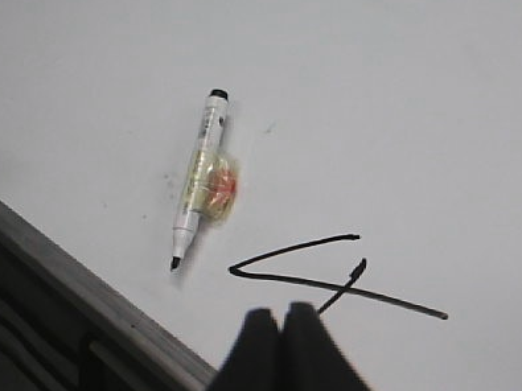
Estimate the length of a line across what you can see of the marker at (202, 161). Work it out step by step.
Actual span ≈ 13.4 cm
Opposite edges: (174, 269), (222, 90)
Apparent span = √((222 − 174)² + (269 − 90)²) = 185 px
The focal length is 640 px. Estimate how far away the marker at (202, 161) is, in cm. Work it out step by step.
Depth = focal length × actual span / apparent span = 640 × 13.4 / 185 = 46.4 cm
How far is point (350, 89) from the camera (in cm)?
43.9
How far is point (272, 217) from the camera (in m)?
0.421
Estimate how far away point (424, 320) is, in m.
0.350
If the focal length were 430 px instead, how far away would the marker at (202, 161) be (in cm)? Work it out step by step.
Depth = focal length × actual span / apparent span = 430 × 13.4 / 185 = 31.1 cm
